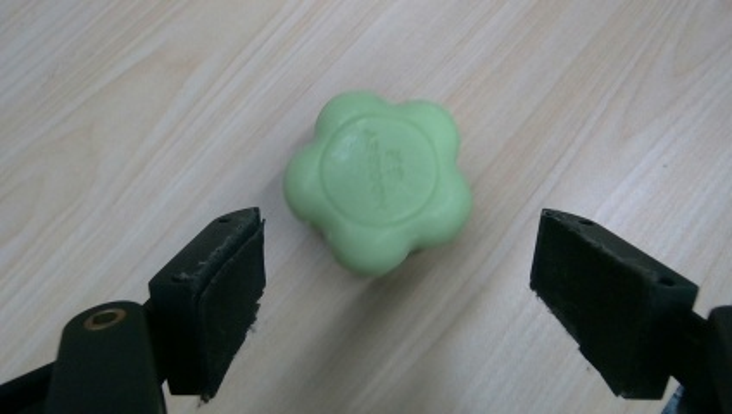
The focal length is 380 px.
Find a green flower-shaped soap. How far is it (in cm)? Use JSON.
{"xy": [377, 188], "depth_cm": 12.0}
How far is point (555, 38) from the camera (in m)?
0.169
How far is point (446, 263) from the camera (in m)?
0.150
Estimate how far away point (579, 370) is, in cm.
14.2
